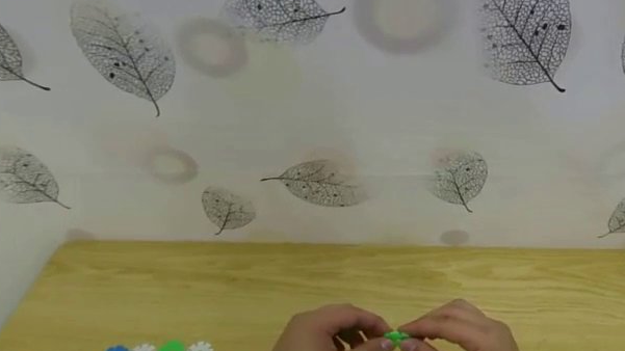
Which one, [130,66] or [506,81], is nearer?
[506,81]

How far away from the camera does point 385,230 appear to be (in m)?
0.732

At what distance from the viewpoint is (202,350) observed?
2.113ft

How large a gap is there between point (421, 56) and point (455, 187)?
229 millimetres

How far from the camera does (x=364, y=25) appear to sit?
1.588 feet

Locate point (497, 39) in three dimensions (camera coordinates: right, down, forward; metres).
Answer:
(0.187, -0.152, 0.476)

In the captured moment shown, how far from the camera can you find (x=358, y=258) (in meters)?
0.742

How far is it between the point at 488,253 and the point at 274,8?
49.8 cm

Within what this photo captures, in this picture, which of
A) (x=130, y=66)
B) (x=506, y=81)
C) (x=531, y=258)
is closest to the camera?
(x=506, y=81)

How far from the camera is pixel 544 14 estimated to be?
0.466 meters

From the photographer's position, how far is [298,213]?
0.723 meters

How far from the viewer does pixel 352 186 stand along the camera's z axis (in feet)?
2.200

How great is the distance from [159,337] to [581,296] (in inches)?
22.61

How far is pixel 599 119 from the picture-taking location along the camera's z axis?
0.555 metres

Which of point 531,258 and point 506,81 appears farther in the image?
point 531,258

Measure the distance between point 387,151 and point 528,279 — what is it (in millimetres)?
305

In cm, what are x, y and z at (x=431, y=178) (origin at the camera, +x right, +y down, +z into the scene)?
(15.8, 0.5, 64.1)

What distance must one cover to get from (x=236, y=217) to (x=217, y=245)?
7.0 cm

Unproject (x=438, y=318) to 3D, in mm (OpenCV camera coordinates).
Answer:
(120, 151, 457)

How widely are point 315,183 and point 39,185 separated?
384 mm

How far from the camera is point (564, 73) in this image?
510 mm

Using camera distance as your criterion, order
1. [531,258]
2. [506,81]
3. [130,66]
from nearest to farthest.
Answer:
1. [506,81]
2. [130,66]
3. [531,258]
